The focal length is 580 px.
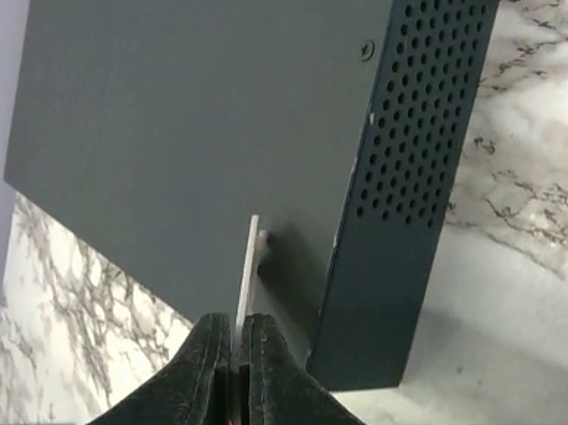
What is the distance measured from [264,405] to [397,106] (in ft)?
0.337

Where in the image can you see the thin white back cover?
(245,280)

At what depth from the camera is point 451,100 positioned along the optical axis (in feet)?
0.574

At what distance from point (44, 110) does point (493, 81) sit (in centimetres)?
33.8

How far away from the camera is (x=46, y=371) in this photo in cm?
49.9

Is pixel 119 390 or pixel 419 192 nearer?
pixel 419 192

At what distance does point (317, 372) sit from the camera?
6.42 inches

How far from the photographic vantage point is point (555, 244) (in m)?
0.156

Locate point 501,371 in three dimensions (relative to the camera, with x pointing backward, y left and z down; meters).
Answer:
(-0.162, -0.062, 0.045)

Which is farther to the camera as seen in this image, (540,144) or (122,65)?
(122,65)

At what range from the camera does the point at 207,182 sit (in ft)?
0.713

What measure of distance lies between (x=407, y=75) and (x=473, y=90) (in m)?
0.030

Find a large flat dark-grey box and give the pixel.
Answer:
(234, 72)

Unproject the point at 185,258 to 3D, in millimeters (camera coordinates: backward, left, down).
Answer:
(-225, 39, 18)

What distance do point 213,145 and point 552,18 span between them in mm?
117

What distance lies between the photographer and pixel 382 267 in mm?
171

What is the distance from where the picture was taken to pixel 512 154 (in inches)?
6.65

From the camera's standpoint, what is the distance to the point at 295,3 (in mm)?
187

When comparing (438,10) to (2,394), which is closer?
(438,10)
